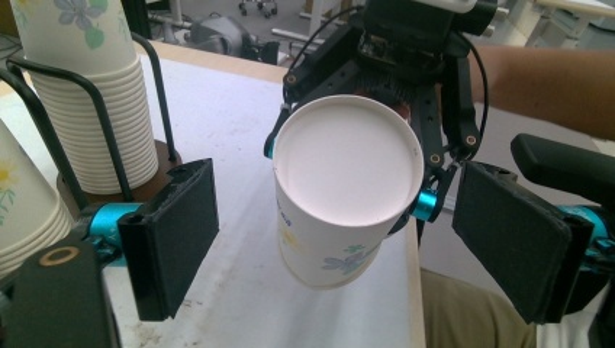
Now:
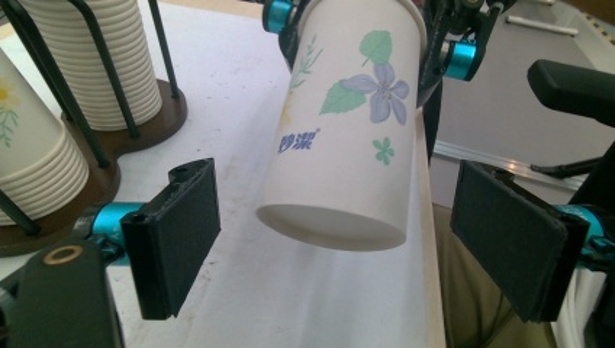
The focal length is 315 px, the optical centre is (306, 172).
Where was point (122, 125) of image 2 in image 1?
[117, 189]
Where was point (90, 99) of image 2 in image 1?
[88, 166]
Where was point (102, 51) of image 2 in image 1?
[104, 124]
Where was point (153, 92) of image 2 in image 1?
[150, 157]
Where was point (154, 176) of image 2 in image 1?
hidden
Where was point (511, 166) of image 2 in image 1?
hidden
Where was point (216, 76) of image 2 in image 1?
[214, 136]
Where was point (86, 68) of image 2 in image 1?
[87, 139]
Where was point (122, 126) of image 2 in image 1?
[117, 190]
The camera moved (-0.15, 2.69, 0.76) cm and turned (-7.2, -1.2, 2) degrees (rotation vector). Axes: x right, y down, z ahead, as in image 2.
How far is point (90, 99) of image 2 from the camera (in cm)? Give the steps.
Match in image 1: (88, 166)
Lens distortion: small
Without the rotation = (88, 166) rotated by (7.2, 1.2, -2) degrees = (95, 134)
Shift in y = 134 - 99 = 35 px
Pixels from centre = 134 - 172 = -38 px
Depth = (focal length * move down - pixels from centre * move ahead) / shift = (315 * 2.69 - (-38) * 0.76) / 35 = (847.35 - (-28.88)) / 35 = 876.23 / 35 = 25.0 cm
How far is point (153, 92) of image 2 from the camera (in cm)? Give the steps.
Match in image 1: (150, 157)
Lens distortion: small
Without the rotation = (150, 157) rotated by (7.2, 1.2, -2) degrees = (155, 123)
Shift in y = 123 - 92 = 31 px
Pixels from centre = 123 - 172 = -49 px
Depth = (focal length * move down - pixels from centre * move ahead) / shift = (315 * 2.69 - (-49) * 0.76) / 31 = (847.35 - (-37.24)) / 31 = 884.59 / 31 = 28.5 cm
